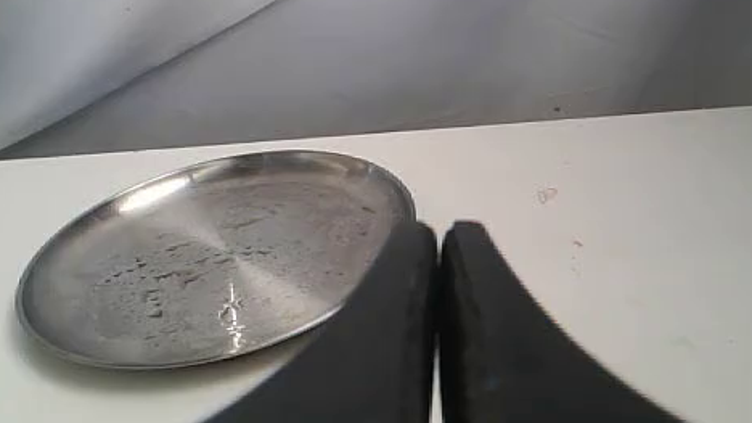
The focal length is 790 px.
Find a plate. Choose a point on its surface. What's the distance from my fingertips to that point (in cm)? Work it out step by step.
Where the fingertips would meet: pixel (437, 320), depth ≈ 12.0 cm
Plate: pixel (222, 251), depth ≈ 55.7 cm
Ahead = object depth - fingertip depth = 55.7 - 12.0 = 43.7 cm
Right of the fingertips ≈ -14.5 cm
Down from the fingertips ≈ 7.4 cm
Total distance = sqrt(ahead^2 + right^2 + down^2) = sqrt(43.7^2 + (-14.5)^2 + 7.4^2) = 46.6 cm
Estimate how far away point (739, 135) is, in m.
0.66
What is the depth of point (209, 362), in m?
0.44
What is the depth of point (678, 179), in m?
0.60
